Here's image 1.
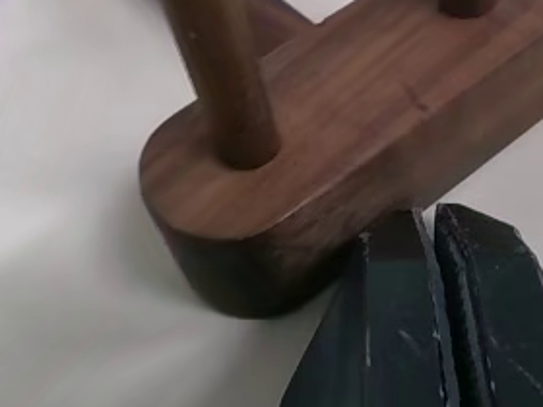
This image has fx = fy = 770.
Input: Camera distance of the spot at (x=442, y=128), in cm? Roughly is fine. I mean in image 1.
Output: 10cm
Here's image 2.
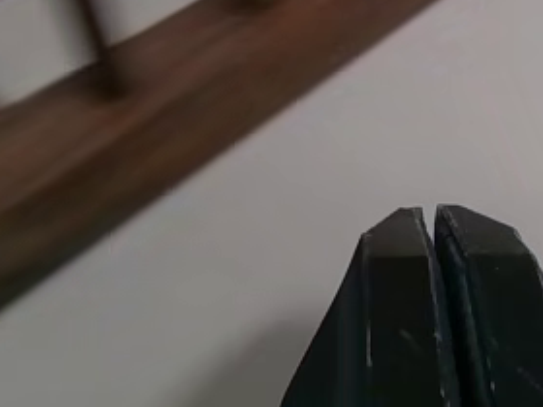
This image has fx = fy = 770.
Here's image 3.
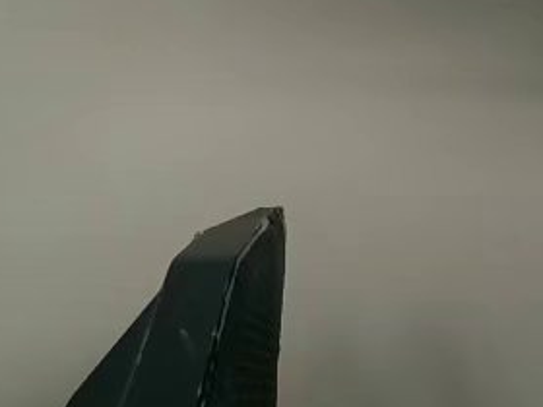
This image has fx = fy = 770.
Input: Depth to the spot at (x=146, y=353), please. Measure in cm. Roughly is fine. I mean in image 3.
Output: 7cm
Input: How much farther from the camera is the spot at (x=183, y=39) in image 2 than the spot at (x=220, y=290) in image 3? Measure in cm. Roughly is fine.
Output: 8cm
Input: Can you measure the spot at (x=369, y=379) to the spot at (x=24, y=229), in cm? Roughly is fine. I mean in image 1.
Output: 7cm
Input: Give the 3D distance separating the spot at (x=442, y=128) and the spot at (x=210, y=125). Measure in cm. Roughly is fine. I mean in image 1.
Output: 3cm
